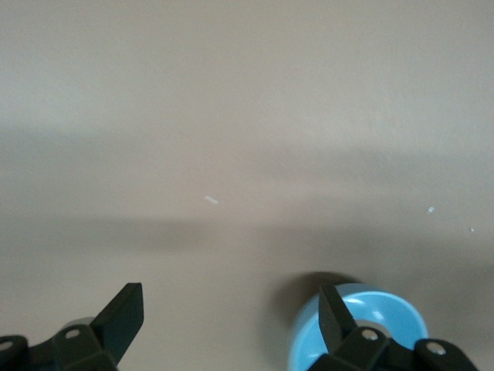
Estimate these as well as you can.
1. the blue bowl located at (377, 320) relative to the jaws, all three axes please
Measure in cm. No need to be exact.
Right: 14 centimeters; down: 8 centimeters; forward: 13 centimeters.
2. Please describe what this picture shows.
A mostly bare, greyish surface with a few tiny pale specks, a round blue object like a bowl at the bottom, and two black gripper fingers at the lower edge.
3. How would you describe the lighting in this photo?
The lighting is dim and soft, with faint shadows and a dull sheen on the surface.
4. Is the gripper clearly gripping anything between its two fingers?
No, nothing clearly gripped
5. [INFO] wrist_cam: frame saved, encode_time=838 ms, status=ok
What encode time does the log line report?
The log line reports an encode time of 838 ms.
